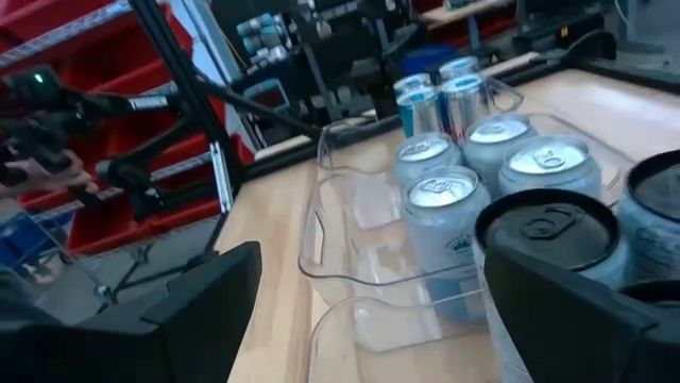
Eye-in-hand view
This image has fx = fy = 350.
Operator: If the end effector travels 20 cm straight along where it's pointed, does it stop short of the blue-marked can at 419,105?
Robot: yes
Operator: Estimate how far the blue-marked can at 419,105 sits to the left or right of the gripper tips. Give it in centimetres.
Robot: Should be 8.1 cm to the right.
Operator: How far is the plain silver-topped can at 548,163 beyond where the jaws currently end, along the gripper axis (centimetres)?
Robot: The plain silver-topped can at 548,163: 13.8 cm.
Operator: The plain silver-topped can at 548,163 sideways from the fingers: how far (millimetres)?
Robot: 135 mm to the right, approximately.
